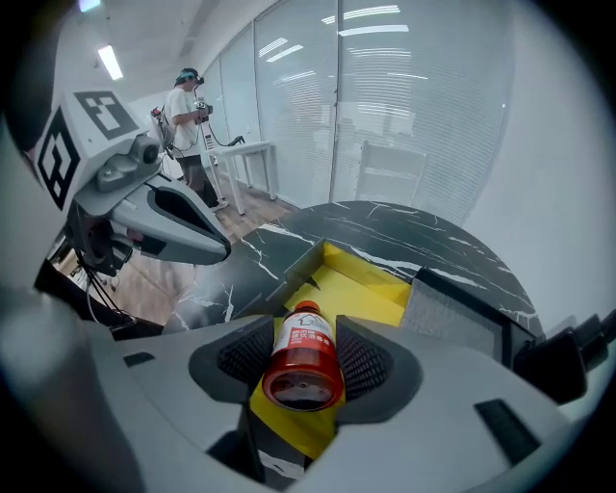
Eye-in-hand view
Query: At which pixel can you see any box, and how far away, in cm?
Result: [358, 288], 19.4 centimeters
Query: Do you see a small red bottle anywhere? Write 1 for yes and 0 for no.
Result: 1
